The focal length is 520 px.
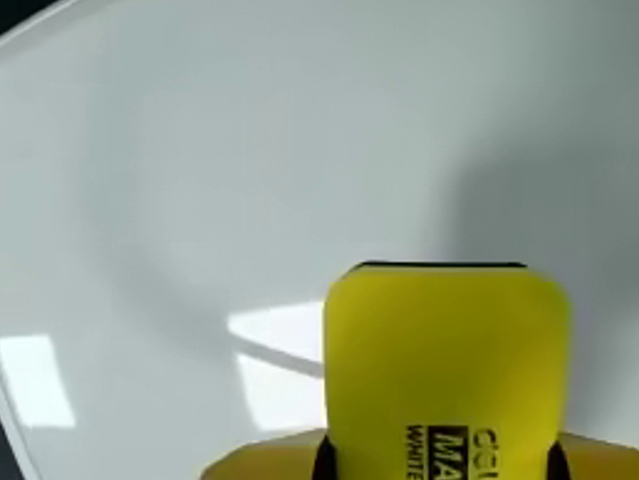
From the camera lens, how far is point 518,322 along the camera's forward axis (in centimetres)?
9.0

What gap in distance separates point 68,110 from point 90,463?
172 millimetres

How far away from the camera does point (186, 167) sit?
198 mm

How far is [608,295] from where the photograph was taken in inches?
6.17

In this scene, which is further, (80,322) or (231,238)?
(80,322)

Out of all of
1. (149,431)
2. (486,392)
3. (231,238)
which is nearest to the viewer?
(486,392)

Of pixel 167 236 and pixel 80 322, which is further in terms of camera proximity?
pixel 80 322

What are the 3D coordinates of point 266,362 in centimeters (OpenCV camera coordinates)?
(-2.2, 4.7, 19.7)

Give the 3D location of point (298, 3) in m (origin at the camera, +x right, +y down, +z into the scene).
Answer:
(-0.011, -0.085, 0.178)

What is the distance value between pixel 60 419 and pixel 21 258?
0.271 ft

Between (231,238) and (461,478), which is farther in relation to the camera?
(231,238)

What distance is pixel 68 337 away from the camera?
0.751 feet

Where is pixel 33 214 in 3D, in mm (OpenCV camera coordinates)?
(-141, -10, 228)

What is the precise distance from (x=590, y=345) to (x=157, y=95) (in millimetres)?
189

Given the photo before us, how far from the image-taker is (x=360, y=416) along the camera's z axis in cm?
9.7

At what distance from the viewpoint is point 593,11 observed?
5.79 inches

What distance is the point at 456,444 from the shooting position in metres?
0.092

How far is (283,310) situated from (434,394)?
105mm

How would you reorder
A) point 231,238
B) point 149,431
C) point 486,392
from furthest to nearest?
point 149,431 > point 231,238 > point 486,392

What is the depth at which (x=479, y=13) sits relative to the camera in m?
0.159

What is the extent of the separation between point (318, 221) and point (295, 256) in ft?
0.050

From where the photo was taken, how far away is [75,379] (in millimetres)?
231
